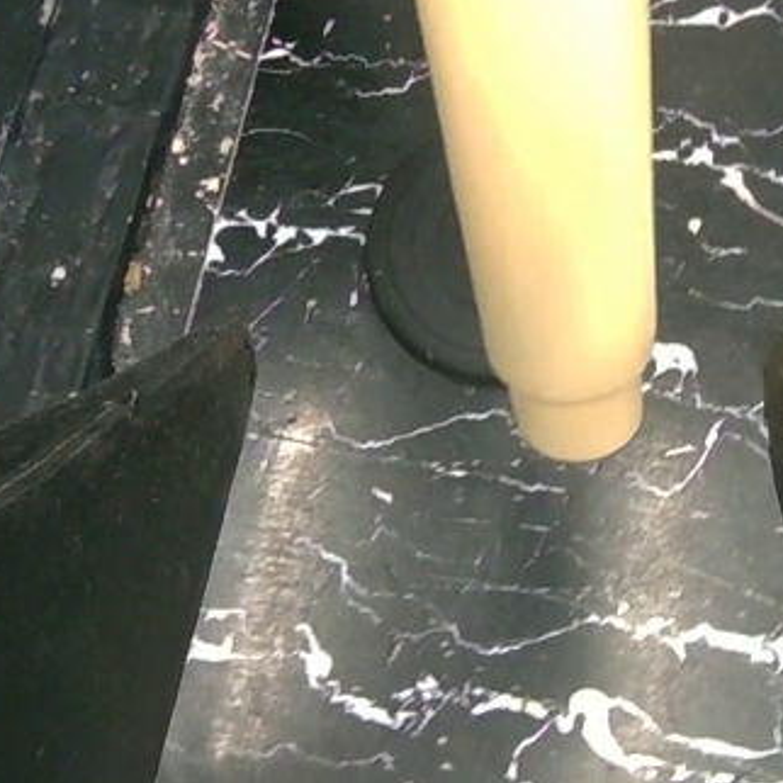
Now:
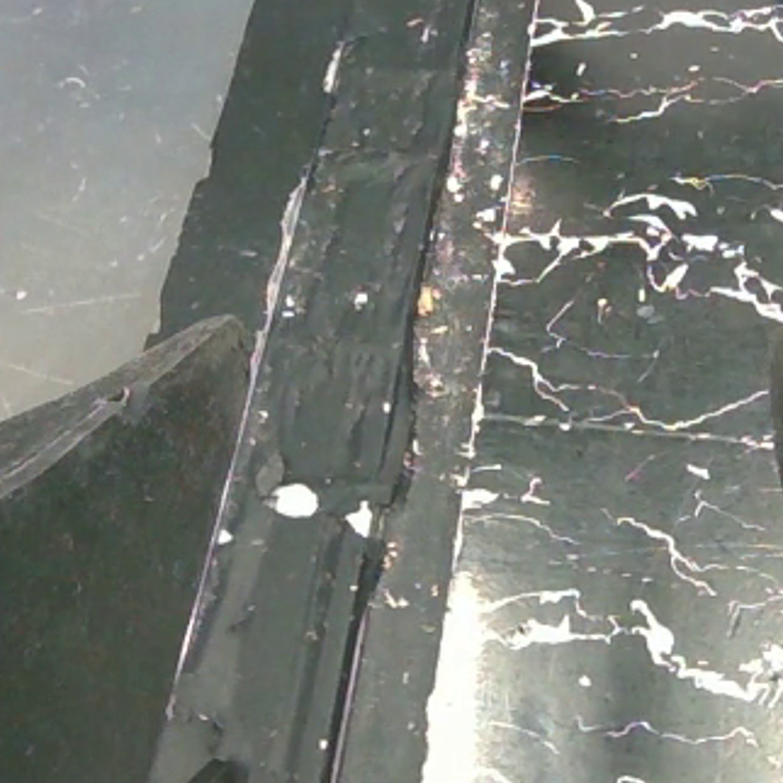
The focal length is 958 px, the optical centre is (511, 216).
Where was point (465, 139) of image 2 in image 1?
[199, 91]
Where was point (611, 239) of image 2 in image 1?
[331, 232]
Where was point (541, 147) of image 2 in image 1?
[271, 116]
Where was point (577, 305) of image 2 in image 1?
[285, 303]
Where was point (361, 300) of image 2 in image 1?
[58, 275]
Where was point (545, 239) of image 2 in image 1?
[262, 226]
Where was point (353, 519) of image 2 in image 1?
hidden
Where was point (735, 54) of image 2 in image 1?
hidden
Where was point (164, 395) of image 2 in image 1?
on the gripper
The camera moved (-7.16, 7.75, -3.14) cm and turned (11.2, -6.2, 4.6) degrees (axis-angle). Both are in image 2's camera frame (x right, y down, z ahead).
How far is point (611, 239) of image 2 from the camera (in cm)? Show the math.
Match in image 1: (331, 232)
Lens distortion: small
With the camera's turn undone = (331, 232) rotated by (-11.2, 6.2, -4.6) degrees = (443, 431)
Parallax in y = 431 - 239 = 192 px
Pixels from centre = 431 - 216 = 215 px
Depth = (focal length * move down - pixels from centre * move ahead) / parallax = (958 * 7.75 - 215 * (-3.14)) / 192 = (7424.5 - (-675.1)) / 192 = 8099.6 / 192 = 42.2 cm
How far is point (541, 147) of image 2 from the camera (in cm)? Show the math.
Match in image 1: (271, 116)
Lens distortion: small
With the camera's turn undone = (271, 116) rotated by (-11.2, 6.2, -4.6) degrees = (379, 319)
Parallax in y = 319 - 147 = 172 px
Pixels from centre = 319 - 216 = 103 px
Depth = (focal length * move down - pixels from centre * move ahead) / parallax = (958 * 7.75 - 103 * (-3.14)) / 172 = (7424.5 - (-323.42)) / 172 = 7747.92 / 172 = 45.0 cm
